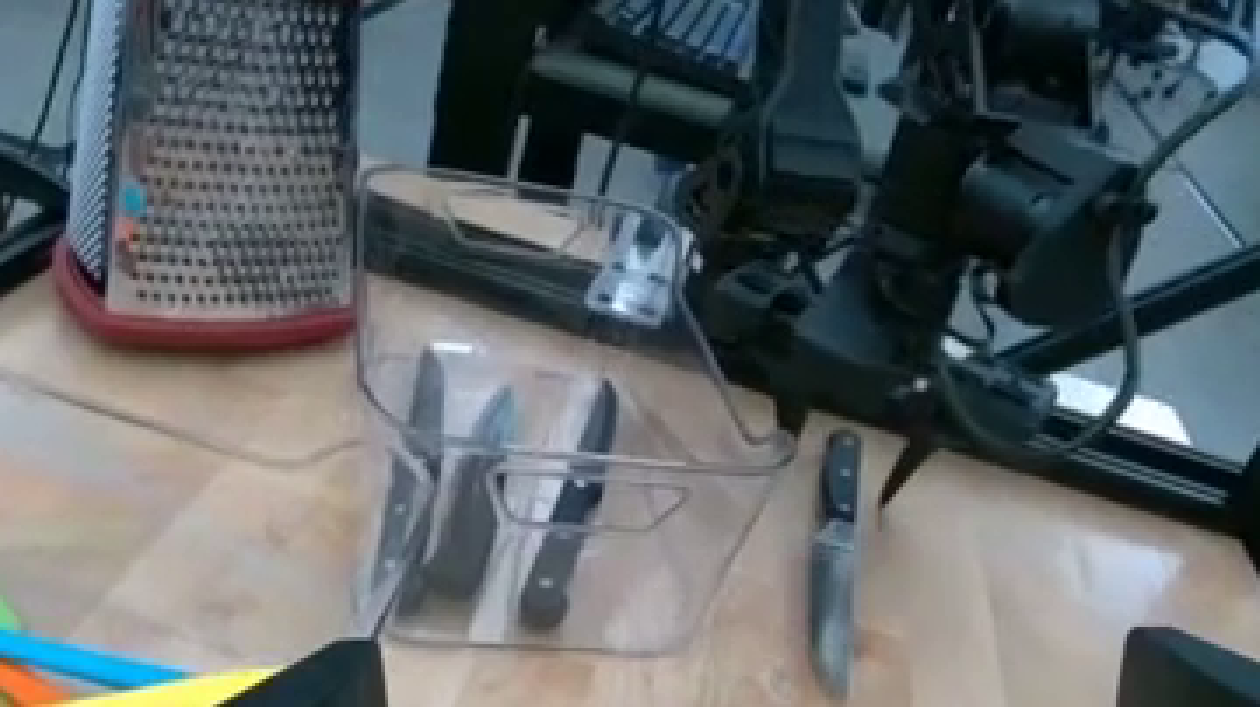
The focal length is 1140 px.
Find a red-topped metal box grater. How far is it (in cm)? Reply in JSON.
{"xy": [215, 169], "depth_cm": 54.5}
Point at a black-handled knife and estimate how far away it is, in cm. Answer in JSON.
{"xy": [456, 572], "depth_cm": 42.9}
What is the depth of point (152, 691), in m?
0.351
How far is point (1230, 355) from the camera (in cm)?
354.6
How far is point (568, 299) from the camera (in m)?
0.710
